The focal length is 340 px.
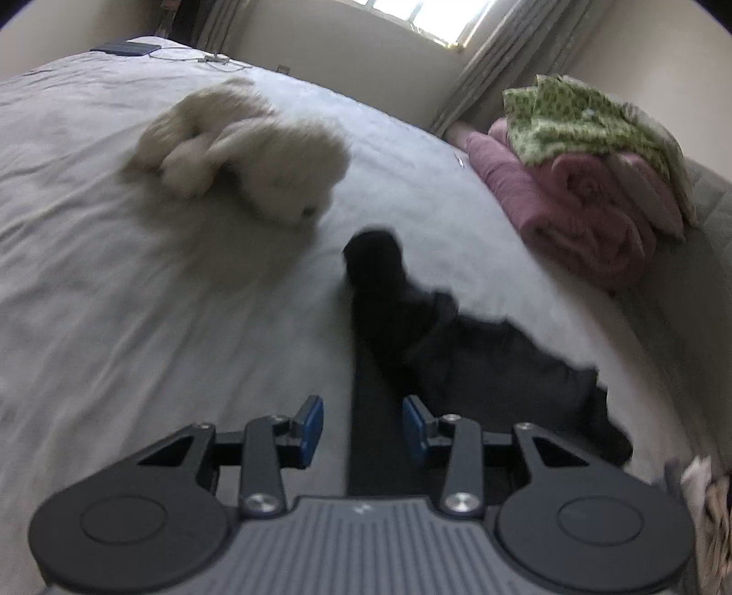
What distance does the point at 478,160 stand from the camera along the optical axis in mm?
1019

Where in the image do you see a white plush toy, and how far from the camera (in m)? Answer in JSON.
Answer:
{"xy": [247, 146], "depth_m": 0.300}

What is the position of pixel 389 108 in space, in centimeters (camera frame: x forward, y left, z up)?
(193.2, -18.0, 140.6)

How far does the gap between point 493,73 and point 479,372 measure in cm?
214.2

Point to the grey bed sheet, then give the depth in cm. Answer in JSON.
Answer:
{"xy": [136, 320], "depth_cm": 21.3}

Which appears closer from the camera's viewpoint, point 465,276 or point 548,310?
point 465,276

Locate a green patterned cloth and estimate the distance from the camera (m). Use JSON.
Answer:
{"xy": [580, 119], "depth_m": 0.718}

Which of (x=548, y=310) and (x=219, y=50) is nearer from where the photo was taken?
(x=548, y=310)

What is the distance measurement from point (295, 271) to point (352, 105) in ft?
3.21

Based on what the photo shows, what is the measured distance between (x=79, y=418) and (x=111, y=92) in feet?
2.32

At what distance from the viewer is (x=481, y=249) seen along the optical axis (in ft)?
1.93

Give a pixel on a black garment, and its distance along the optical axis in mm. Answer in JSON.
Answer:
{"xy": [438, 339], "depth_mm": 322}

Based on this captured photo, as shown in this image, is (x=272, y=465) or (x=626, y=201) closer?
(x=272, y=465)

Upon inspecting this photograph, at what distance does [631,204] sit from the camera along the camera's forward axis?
27.33 inches

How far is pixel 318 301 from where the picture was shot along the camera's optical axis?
1.031ft

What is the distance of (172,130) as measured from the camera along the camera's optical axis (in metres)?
0.32

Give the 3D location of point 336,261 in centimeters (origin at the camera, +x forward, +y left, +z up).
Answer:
(36.8, 2.7, 6.6)

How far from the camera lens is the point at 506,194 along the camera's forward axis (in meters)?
0.84

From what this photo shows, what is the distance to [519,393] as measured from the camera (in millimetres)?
349

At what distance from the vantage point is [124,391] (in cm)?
17.7

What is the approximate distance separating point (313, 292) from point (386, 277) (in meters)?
0.07
